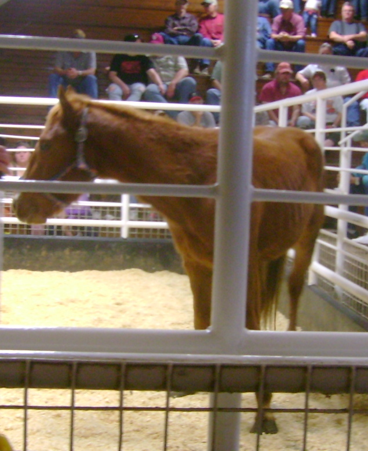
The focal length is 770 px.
Say the depth of the brown horse seen at 188,219. 3.59m
